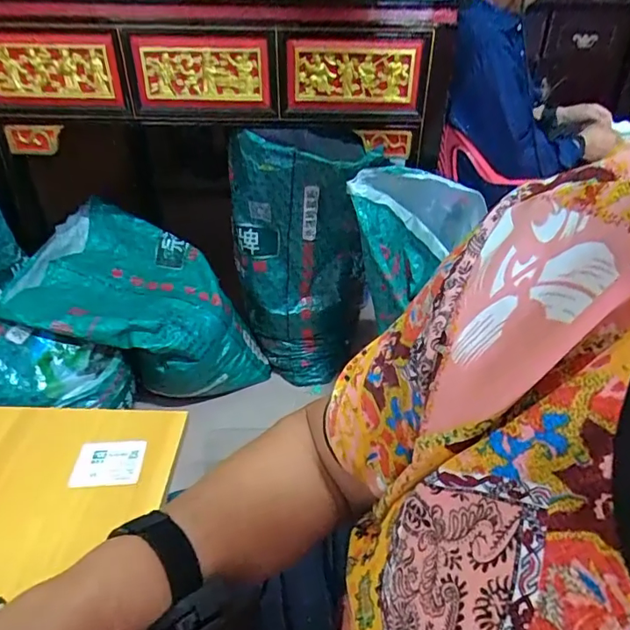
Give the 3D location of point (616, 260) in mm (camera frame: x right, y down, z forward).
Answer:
(119, -22, 194)

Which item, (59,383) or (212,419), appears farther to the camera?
(212,419)

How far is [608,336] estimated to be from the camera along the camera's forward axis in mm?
192

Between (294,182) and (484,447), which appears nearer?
(484,447)

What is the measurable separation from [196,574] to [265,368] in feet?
3.322

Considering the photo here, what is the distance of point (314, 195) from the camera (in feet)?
3.307

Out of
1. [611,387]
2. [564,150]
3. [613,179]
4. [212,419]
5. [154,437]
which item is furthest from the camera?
[212,419]

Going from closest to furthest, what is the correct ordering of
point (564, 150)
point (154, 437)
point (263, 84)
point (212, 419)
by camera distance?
point (154, 437) < point (263, 84) < point (564, 150) < point (212, 419)

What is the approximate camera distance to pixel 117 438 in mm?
490

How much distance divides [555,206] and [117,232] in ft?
3.857

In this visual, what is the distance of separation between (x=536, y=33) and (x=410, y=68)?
98.8cm

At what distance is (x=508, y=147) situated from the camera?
3.727 feet

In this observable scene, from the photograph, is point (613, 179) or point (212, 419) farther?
point (212, 419)

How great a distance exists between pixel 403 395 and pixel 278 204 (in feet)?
2.644

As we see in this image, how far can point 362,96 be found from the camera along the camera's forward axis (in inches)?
36.60

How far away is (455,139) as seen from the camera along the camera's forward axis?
108.8cm

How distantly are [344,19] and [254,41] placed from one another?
157 mm

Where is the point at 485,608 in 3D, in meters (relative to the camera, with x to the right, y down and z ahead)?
(0.067, 0.115, 0.193)

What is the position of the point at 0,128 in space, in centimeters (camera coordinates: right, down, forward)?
(-62.2, -36.9, 97.7)

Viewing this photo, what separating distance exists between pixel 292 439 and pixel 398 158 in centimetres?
78.0

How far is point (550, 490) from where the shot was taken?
189 mm

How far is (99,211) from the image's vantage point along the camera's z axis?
120.1cm

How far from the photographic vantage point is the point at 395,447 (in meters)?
0.285
